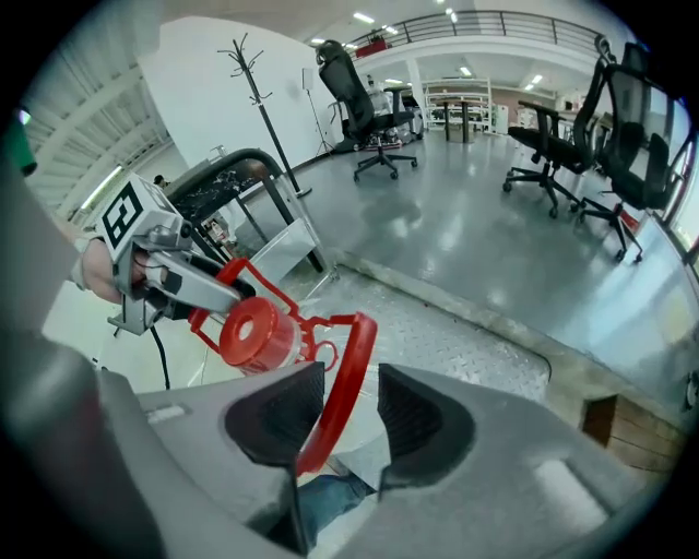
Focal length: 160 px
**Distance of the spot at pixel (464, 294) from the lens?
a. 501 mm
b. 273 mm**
a

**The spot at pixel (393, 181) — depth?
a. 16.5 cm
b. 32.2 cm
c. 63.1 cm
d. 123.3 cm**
d

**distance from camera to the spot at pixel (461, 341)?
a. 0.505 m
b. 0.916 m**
a

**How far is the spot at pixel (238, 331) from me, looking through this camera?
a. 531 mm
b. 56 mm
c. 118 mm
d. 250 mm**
c

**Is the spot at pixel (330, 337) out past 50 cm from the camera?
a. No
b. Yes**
b

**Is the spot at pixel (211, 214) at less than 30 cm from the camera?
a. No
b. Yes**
a

